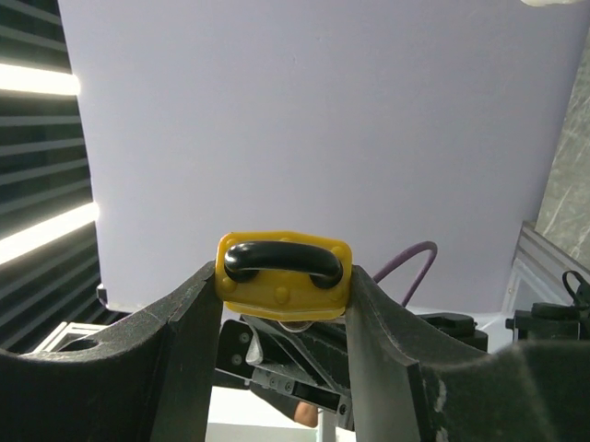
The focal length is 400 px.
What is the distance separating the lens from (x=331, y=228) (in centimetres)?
79.3

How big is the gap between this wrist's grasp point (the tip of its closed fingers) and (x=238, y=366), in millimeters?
203

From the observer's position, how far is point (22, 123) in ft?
8.290

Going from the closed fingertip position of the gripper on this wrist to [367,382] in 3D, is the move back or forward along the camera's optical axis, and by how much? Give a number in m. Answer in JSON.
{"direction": "back", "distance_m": 0.053}

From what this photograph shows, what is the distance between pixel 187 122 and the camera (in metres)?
0.746

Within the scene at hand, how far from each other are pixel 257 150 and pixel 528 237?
0.527m

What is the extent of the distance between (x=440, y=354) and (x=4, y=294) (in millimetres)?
2895

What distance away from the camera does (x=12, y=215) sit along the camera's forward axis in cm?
247.4

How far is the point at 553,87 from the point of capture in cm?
65.4

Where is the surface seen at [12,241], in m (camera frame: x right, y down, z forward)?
(-1.628, 0.120, 2.310)

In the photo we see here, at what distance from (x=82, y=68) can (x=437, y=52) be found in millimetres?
629

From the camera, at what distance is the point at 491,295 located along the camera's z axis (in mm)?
810

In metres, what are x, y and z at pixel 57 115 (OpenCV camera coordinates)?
(-1.704, -0.757, 2.871)

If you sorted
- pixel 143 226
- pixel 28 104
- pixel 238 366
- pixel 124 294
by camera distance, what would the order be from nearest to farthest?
pixel 238 366, pixel 143 226, pixel 124 294, pixel 28 104

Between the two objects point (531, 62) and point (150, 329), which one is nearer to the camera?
point (150, 329)

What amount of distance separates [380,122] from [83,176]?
3.084m

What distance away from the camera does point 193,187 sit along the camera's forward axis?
2.605 ft

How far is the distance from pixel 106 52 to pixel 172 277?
0.462 meters

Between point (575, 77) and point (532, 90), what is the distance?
0.202 feet

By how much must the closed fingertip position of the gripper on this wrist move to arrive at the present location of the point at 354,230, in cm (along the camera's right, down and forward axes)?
(12.1, 0.1, 64.1)

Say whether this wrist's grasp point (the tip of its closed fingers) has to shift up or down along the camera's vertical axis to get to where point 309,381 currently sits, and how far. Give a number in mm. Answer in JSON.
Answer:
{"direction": "down", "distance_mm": 81}

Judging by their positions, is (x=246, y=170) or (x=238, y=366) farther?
(x=246, y=170)

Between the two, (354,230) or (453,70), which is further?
(354,230)

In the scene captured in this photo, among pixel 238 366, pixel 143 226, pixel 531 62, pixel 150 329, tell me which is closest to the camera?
pixel 150 329

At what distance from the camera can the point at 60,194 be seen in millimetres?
2907

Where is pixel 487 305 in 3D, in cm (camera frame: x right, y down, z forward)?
(39.9, 17.5, 82.0)

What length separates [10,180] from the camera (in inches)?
96.15
